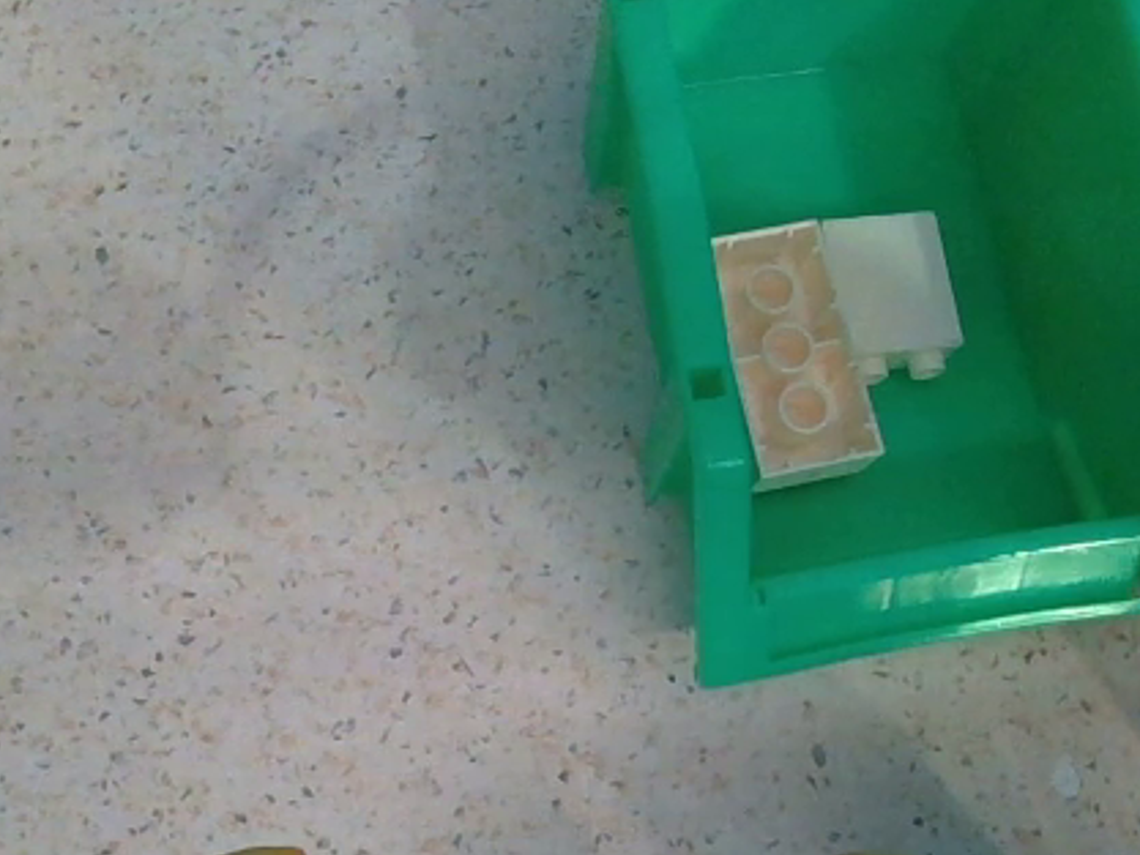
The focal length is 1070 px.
**In a selfie-style mirrored version of this photo, is the white lego @ 884,260 on the right side? Format: JSON**
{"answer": "no"}

**With x increasing rightward, is the step dx from the image centre to the white lego @ 884,260 positive? Format: JSON**
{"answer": "yes"}

